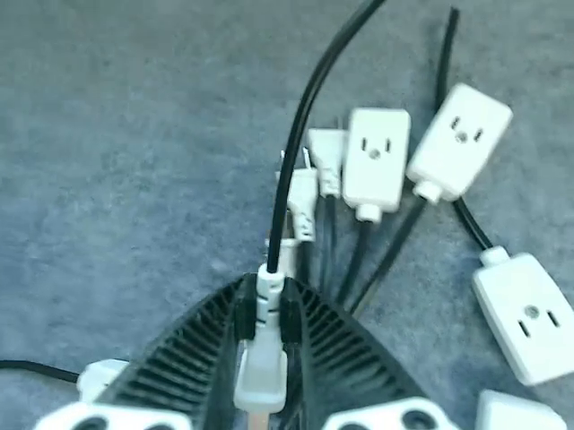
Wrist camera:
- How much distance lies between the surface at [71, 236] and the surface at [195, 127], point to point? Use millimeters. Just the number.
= 109
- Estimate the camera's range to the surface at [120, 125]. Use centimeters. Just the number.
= 28.3
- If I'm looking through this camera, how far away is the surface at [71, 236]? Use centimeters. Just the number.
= 26.9
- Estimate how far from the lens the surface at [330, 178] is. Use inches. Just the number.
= 8.6
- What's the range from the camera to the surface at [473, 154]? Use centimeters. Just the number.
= 19.7
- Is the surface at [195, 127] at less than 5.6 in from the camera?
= No
